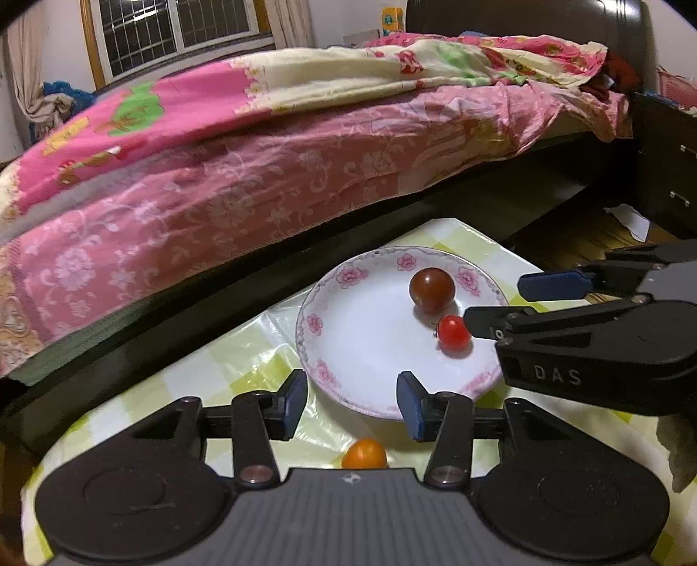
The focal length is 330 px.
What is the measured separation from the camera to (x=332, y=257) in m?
0.35

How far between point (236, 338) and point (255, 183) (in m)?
0.15

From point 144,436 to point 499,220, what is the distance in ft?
1.85

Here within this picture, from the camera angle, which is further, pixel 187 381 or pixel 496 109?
pixel 496 109

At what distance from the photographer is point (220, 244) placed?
28.4cm

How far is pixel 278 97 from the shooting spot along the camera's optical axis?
0.30 m

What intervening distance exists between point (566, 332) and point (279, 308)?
0.27 m

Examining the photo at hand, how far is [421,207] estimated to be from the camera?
384mm

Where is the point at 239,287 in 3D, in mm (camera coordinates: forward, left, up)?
(305, 109, 14)

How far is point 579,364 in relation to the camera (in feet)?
0.29

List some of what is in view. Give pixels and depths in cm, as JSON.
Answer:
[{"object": "small red cherry tomato", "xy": [454, 333], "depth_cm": 25.4}, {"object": "white plate", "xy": [349, 331], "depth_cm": 29.5}, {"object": "orange fruit", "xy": [364, 453], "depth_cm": 19.6}, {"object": "pink flowered quilt", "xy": [262, 182], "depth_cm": 27.9}, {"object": "yellow-green checked cloth", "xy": [244, 362], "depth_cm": 28.9}, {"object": "dark brown-red tomato", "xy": [432, 284], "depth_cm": 27.5}]

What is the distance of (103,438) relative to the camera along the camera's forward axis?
0.23 m

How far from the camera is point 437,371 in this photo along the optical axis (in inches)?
10.09

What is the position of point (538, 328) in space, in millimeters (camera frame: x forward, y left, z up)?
(120, -79, -11)

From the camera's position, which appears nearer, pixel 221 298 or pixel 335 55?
pixel 221 298

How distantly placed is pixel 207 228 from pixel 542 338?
0.888ft

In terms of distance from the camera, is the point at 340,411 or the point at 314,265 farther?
the point at 314,265

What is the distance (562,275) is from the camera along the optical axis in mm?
162
